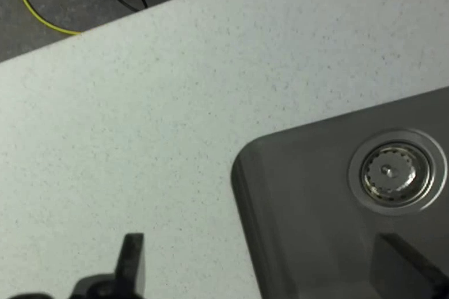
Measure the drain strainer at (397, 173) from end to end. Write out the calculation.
Physical size ≈ 11.1 cm
Edge pixels: (397, 130), (397, 214)
Size in the image = 214 − 130 = 84 px
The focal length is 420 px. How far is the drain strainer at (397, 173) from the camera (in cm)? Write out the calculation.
Depth = focal length × physical size / size in the image = 420 × 11.1 / 84 = 55.5 cm
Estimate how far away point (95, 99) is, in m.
0.45
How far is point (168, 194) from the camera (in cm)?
45.1
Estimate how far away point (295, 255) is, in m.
0.59
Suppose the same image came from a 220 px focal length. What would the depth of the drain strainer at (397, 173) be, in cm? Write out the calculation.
Depth = focal length × physical size / size in the image = 220 × 11.1 / 84 = 29.1 cm
